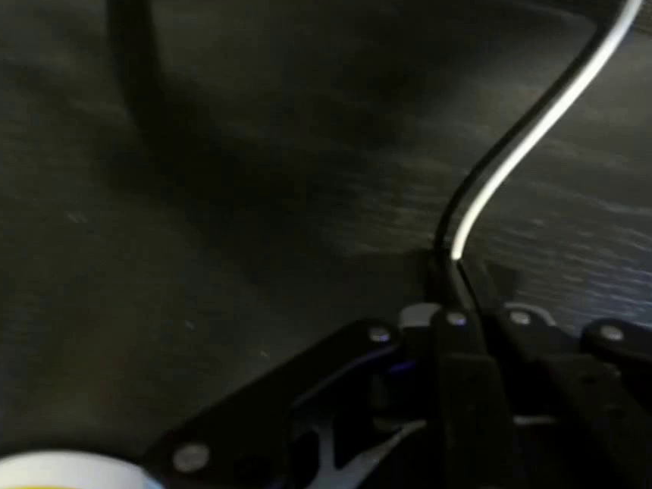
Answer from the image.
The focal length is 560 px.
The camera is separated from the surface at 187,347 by 0.193m.
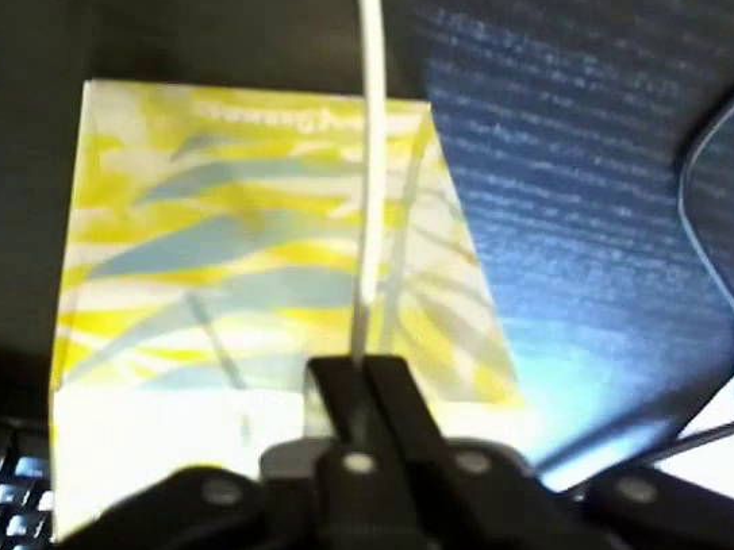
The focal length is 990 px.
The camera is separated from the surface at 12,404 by 0.378m.
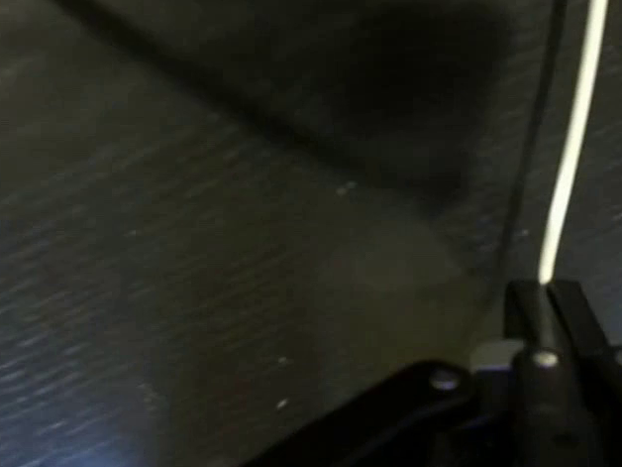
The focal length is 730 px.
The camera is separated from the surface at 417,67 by 0.151m.
